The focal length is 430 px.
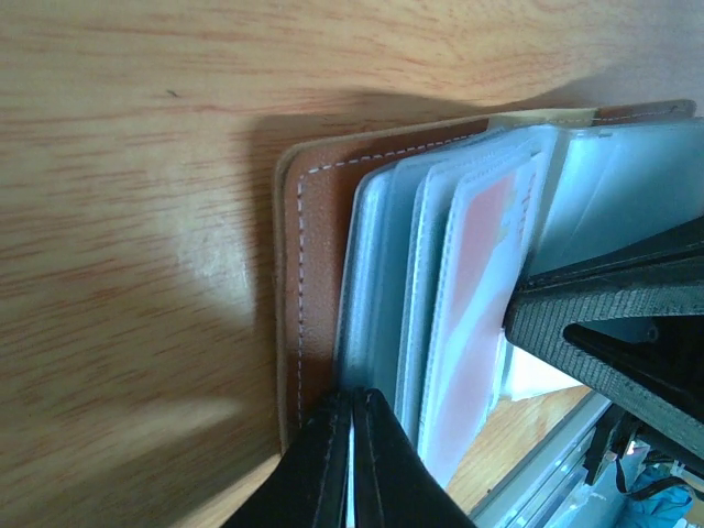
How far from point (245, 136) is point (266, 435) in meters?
0.060

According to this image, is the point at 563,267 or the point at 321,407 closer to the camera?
the point at 321,407

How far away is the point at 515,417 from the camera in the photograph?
0.196 metres

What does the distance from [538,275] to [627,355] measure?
31mm

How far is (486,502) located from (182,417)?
0.668 ft

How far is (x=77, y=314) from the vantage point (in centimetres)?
5.7

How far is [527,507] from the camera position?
0.265 metres

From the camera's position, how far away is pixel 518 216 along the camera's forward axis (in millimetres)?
111

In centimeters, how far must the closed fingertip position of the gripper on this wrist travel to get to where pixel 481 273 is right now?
4.4

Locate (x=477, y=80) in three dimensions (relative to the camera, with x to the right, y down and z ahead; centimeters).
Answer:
(2.9, -4.0, 9.5)

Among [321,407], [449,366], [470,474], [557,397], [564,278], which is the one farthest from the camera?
[557,397]

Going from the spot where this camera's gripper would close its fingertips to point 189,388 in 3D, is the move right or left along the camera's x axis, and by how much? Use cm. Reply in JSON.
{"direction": "left", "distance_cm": 2.8}

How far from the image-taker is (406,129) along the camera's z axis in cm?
8.5

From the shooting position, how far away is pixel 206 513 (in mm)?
85

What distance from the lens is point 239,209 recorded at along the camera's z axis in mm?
67

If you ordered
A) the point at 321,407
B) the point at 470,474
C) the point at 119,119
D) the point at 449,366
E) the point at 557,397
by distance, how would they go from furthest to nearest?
1. the point at 557,397
2. the point at 470,474
3. the point at 449,366
4. the point at 321,407
5. the point at 119,119

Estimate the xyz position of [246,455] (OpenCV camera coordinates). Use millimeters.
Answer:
(-21, 40, 87)

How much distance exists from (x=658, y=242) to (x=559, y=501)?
10.63 inches

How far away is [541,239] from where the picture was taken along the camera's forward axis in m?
0.127

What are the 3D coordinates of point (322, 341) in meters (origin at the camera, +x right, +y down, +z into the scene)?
(-0.005, 0.016, 0.084)

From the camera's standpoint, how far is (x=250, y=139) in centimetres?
6.5

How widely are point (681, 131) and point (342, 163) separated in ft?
0.366

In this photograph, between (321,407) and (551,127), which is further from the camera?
(551,127)

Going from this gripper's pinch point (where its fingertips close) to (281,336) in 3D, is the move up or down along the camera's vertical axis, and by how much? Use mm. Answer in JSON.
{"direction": "up", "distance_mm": 20}

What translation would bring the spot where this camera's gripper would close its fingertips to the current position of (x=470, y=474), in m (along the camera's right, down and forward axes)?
(0.051, 0.057, 0.086)

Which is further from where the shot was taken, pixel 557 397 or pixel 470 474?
pixel 557 397

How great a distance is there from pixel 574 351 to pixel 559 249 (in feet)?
0.100
